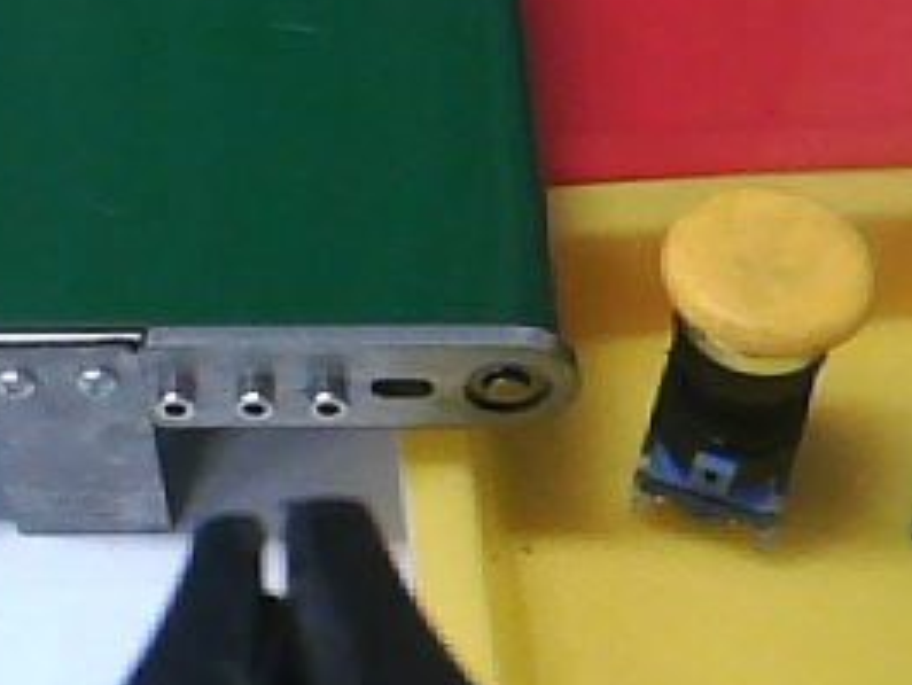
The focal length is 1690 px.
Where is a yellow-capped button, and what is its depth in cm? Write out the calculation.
Pixel: (765, 270)
Endpoints: (665, 275), (872, 275)
Apparent span = 872 − 665 = 207 px
True span ≈ 3.7 cm
Distance = focal length × true span / apparent span = 1690 × 3.7 / 207 = 30.2 cm
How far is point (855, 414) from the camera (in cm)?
37.7
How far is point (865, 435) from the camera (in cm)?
37.3
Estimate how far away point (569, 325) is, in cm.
39.0
